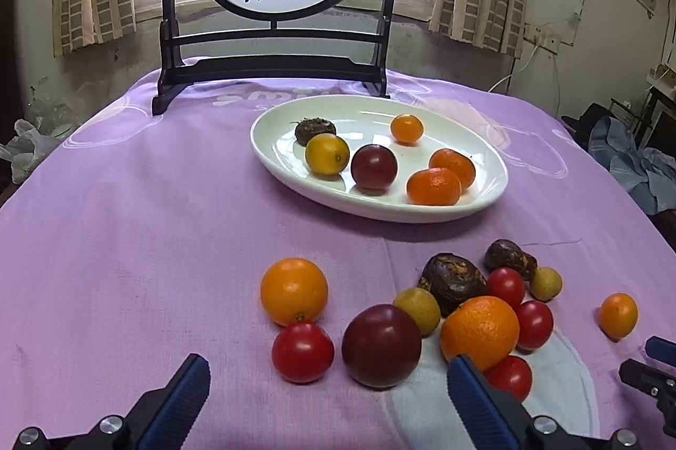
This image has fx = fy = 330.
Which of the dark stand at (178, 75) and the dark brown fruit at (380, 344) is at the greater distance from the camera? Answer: the dark stand
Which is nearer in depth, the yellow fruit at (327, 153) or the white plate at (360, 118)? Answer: the yellow fruit
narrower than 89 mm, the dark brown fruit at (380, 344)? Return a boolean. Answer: true
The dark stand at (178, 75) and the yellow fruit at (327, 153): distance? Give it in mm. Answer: 373 mm
